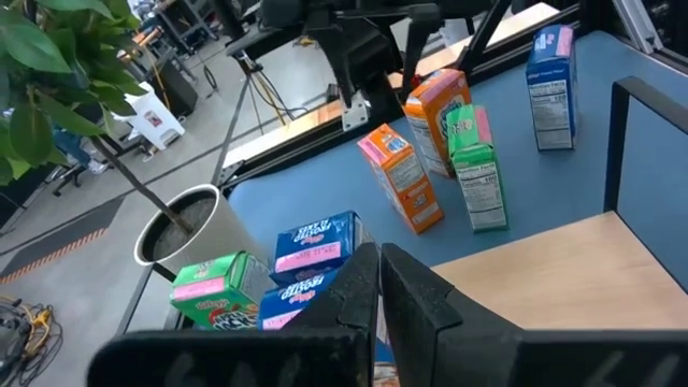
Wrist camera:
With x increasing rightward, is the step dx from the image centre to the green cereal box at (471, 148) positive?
Yes.
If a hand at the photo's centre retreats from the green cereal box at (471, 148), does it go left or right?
Left.
